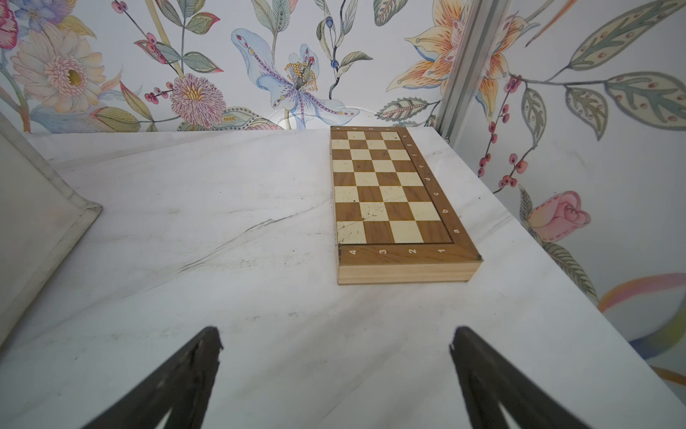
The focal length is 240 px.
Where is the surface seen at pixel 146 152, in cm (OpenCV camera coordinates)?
(-28.1, -7.3, 35.7)

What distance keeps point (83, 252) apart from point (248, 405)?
0.21 meters

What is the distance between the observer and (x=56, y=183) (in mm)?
244

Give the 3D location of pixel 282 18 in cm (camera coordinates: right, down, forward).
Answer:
(-8.3, -27.5, 37.7)

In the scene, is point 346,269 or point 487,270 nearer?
point 346,269

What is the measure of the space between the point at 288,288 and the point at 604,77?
1.243 feet

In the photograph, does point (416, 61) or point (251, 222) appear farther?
point (416, 61)

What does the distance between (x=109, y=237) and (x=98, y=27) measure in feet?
1.05

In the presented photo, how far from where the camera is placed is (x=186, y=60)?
0.39m

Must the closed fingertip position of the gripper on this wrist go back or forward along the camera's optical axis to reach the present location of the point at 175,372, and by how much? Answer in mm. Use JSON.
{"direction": "back", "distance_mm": 20}

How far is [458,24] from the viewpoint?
399 millimetres

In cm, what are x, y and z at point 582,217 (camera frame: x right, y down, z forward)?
(28.3, 1.3, 27.4)

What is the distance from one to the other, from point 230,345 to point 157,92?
0.42 metres

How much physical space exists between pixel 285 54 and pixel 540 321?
0.46 meters

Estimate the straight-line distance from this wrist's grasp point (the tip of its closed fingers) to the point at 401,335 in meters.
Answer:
0.11

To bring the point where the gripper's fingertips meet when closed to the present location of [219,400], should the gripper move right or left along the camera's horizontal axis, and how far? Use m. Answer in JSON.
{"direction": "left", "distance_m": 0.074}

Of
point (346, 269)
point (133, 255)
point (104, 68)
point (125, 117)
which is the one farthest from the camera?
point (125, 117)

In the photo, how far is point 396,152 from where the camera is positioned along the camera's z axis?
0.33m

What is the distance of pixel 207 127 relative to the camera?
17.67 inches

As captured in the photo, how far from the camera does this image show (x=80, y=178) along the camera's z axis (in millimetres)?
307

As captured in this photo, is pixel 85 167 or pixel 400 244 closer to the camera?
pixel 400 244

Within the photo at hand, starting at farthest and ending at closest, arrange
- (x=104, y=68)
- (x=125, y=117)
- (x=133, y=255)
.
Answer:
(x=125, y=117) > (x=104, y=68) > (x=133, y=255)

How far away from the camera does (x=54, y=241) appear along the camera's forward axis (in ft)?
0.75

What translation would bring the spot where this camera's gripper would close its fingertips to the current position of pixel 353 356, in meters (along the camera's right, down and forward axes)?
(0.013, 0.051, 0.079)

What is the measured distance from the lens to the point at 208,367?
86mm

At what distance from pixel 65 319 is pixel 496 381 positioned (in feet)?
0.92

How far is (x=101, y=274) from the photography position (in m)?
0.21
